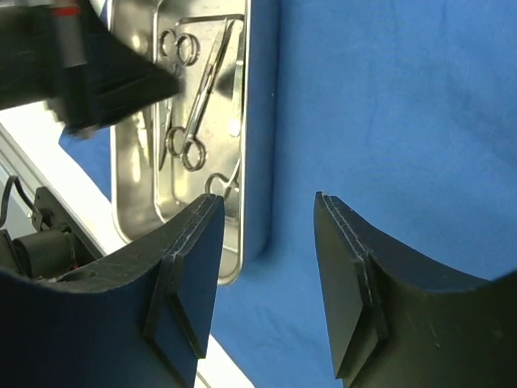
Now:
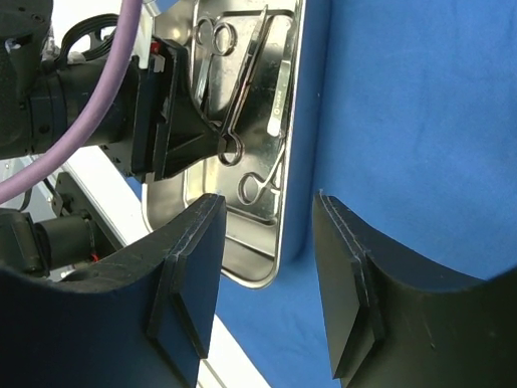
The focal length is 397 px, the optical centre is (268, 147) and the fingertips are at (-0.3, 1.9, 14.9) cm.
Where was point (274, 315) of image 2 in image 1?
[248, 310]
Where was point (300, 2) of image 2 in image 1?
[246, 6]
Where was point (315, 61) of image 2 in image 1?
[266, 62]
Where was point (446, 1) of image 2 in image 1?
out of view
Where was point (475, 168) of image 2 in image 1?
[422, 155]
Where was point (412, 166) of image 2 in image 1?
[365, 157]
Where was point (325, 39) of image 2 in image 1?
[276, 40]
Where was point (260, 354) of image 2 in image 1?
[239, 351]
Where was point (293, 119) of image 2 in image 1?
[246, 117]
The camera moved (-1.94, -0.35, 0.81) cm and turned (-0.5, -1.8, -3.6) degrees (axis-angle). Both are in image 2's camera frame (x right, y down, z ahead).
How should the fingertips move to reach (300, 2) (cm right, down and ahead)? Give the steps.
In image 1: (246, 6)
Lens distortion: small
Corrected for the turn = (246, 6) rotated by (0.5, 1.8, 3.6) degrees = (267, 2)
Shift in x = 267 - 300 = -33 px
Pixels from centre = 267 - 268 = -1 px
Depth = (focal length * move right - pixels from centre * move ahead) / shift = (397 * (-1.94) - (-1) * 0.81) / (-33) = (-770.18 - (-0.81)) / (-33) = -769.37 / (-33) = 23.3 cm
Right of the camera = (x - centre x) * depth / focal length = (300 - 268) * 23.3 / 397 = 1.9 cm
Down from the camera = (y - centre y) * depth / focal length = (2 - 147) * 23.3 / 397 = -8.5 cm
Offset = (right, down, depth) - fingertips = (1.9, -8.5, 23.3) - (-0.3, 1.9, 14.9) = (2.2, -10.4, 8.4) cm
Would closing now pinch that exact spot? no
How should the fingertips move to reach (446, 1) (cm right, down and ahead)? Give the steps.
In image 1: out of view, so can't triangulate
Estimated depth ~ 22.8 cm
Right of the camera = (x - centre x) * depth / focal length = (446 - 268) * 22.8 / 397 = 10.2 cm
Down from the camera = (y - centre y) * depth / focal length = (1 - 147) * 22.8 / 397 = -8.4 cm
Offset = (right, down, depth) - fingertips = (10.2, -8.4, 22.8) - (-0.3, 1.9, 14.9) = (10.5, -10.3, 7.9) cm
Would closing now pinch that exact spot? no
